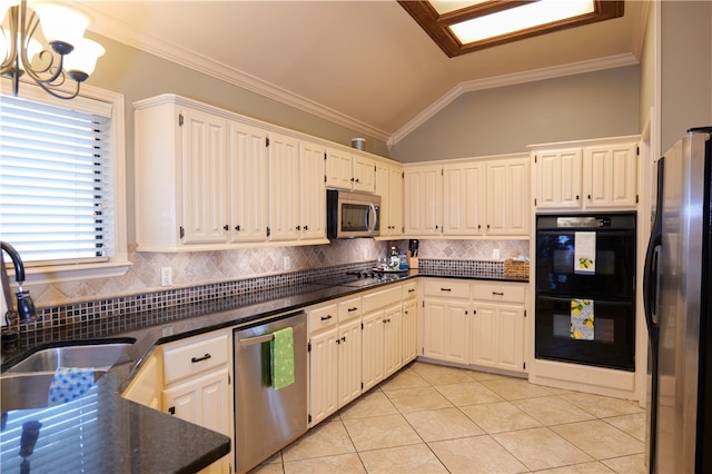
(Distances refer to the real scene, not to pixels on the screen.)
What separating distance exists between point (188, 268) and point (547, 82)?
4061mm

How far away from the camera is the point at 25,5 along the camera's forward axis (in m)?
1.57

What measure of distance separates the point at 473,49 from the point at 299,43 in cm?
175

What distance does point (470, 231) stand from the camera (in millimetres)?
4559

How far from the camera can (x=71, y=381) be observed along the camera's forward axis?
5.10ft

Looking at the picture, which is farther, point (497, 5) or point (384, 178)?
point (384, 178)

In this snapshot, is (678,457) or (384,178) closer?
(678,457)

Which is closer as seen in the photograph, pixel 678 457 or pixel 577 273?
pixel 678 457

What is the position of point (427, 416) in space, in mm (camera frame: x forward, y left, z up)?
(3305, -575, -1440)

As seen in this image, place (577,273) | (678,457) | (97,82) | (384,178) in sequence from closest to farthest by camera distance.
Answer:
(678,457) → (97,82) → (577,273) → (384,178)

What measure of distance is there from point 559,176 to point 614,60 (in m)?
1.35

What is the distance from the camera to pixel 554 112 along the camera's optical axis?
174 inches

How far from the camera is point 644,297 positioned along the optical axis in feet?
6.86

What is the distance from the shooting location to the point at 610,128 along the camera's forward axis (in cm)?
418

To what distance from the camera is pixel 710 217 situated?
5.11ft

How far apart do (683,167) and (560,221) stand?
2247 mm

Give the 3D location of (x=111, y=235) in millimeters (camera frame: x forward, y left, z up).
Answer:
(2434, 1441, 10)

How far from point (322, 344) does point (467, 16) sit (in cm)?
280

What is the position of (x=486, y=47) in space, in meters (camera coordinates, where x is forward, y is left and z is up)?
(3.88, -1.23, 1.78)

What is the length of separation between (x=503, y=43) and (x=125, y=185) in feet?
11.2

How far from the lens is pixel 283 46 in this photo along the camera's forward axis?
310cm

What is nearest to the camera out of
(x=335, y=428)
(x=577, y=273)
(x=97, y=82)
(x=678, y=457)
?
(x=678, y=457)

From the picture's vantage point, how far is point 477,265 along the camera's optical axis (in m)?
4.80
